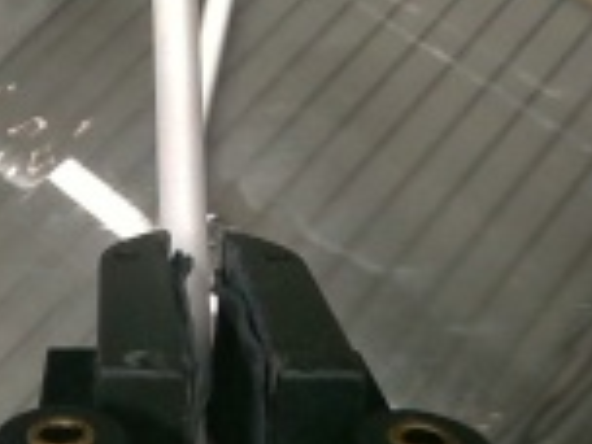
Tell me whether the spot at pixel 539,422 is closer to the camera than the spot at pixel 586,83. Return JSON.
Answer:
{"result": true}
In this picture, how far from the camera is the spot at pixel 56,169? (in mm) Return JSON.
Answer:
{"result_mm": 201}
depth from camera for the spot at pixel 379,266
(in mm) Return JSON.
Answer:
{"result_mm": 203}
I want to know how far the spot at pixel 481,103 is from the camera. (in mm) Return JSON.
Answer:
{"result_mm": 224}
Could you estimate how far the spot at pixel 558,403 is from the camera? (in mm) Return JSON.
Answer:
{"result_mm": 197}
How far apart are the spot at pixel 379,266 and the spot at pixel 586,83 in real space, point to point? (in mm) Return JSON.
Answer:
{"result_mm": 73}
